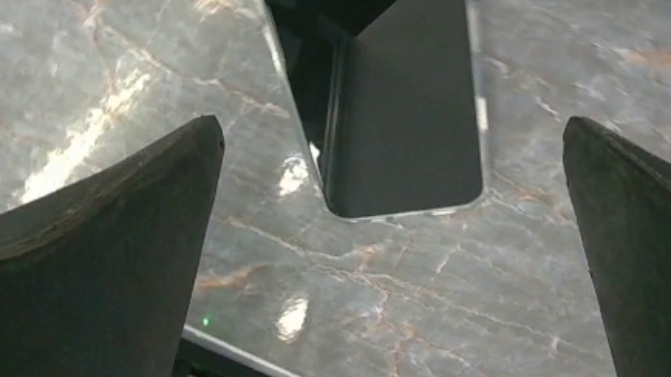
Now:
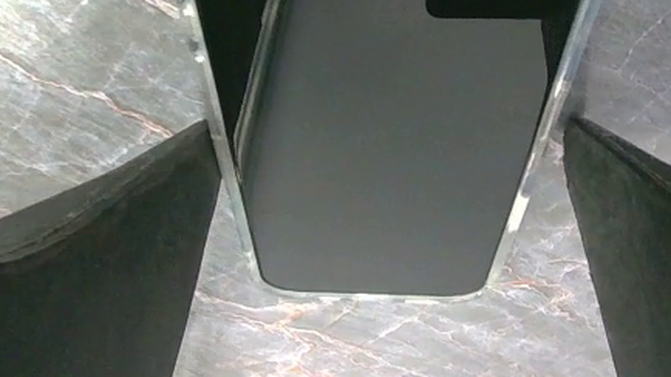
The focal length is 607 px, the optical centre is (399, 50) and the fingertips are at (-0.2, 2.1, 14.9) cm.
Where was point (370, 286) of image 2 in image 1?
[406, 205]
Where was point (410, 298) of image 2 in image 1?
[437, 213]
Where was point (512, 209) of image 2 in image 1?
[476, 109]
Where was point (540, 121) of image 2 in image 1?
[468, 37]
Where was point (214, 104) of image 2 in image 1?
[281, 76]
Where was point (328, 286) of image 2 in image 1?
[376, 212]
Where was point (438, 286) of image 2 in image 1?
[452, 194]
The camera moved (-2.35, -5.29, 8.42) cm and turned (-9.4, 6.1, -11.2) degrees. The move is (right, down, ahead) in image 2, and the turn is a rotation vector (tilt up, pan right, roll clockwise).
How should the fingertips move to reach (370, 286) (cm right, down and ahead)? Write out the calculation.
Match in image 1: (406, 205)
Lens distortion: small
With the camera's turn undone = (406, 205) rotated by (9.4, -6.1, 11.2) degrees = (322, 96)
Shift in y = 96 - 286 = -190 px
Pixels from centre = 96 - 50 = 46 px
Depth = (focal length × move down - pixels from centre × move ahead) / shift = (607 × (-5.29) - 46 × 8.42) / (-190) = (-3211.03 - 387.32) / (-190) = -3598.35 / (-190) = 18.9 cm
Right of the camera = (x - centre x) × depth / focal length = (370 - 399) × 18.9 / 607 = -0.9 cm
Down from the camera = (y - centre y) × depth / focal length = (286 - 50) × 18.9 / 607 = 7.3 cm
Offset = (right, down, depth) - fingertips = (-0.9, 7.3, 18.9) - (-0.2, 2.1, 14.9) = (-0.7, 5.2, 4.0) cm
Between the fingers? no
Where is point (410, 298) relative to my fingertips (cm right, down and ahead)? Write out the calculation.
Match in image 1: (437, 213)
Lens distortion: small
With the camera's turn undone = (437, 213) rotated by (9.4, -6.1, 11.2) degrees = (350, 108)
Shift in y = 108 - 298 = -190 px
Pixels from centre = 108 - 50 = 58 px
Depth = (focal length × move down - pixels from centre × move ahead) / shift = (607 × (-5.29) - 58 × 8.42) / (-190) = (-3211.03 - 488.36) / (-190) = -3699.39 / (-190) = 19.5 cm
Right of the camera = (x - centre x) × depth / focal length = (410 - 399) × 19.5 / 607 = 0.4 cm
Down from the camera = (y - centre y) × depth / focal length = (298 - 50) × 19.5 / 607 = 8.0 cm
Offset = (right, down, depth) - fingertips = (0.4, 8.0, 19.5) - (-0.2, 2.1, 14.9) = (0.6, 5.9, 4.6) cm
Between the fingers? no
